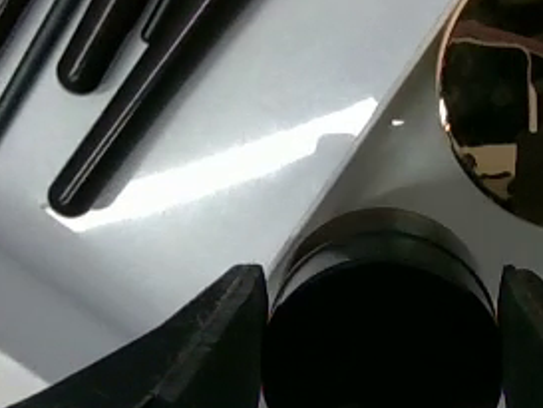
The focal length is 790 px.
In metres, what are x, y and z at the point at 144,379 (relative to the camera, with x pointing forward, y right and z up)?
(0.094, -0.014, -0.020)

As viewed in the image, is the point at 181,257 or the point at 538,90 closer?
the point at 538,90

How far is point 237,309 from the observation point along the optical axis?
0.122m

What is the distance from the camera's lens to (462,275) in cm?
14.9

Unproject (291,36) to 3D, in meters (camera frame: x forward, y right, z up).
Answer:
(0.186, 0.005, 0.040)

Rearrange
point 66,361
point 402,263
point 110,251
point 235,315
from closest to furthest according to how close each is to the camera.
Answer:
point 235,315 < point 402,263 < point 66,361 < point 110,251

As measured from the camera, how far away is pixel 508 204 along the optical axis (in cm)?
14.3

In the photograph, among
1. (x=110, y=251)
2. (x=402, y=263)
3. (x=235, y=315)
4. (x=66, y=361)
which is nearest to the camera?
(x=235, y=315)

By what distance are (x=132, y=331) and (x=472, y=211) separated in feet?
0.293

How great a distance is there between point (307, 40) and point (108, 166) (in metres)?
0.056

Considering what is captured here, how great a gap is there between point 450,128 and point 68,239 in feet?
0.346

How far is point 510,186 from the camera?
5.60 inches

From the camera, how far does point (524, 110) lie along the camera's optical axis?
0.458ft

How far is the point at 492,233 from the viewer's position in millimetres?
183

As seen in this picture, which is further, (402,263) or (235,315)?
(402,263)

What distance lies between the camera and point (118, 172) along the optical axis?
199 millimetres

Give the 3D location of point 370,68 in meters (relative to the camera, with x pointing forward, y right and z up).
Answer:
(0.184, 0.024, 0.032)

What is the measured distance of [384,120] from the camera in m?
0.184

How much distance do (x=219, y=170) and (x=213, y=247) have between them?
1.9 centimetres

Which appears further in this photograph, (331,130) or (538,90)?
(331,130)

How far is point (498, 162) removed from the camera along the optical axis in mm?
142
